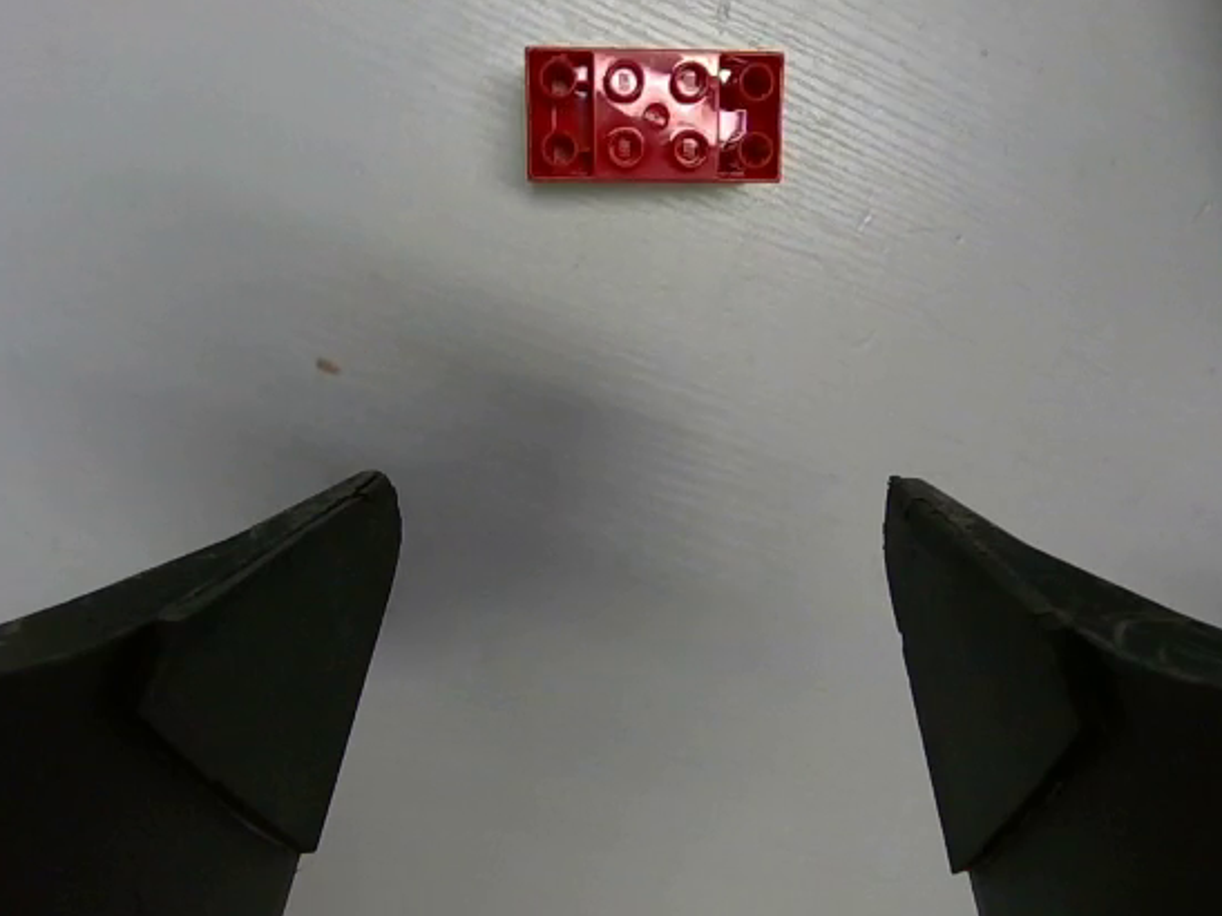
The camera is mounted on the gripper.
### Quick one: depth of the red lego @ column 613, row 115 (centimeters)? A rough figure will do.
21 cm

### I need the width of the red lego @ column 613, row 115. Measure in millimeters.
31 mm

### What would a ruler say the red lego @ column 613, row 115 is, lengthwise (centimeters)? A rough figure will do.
6 cm

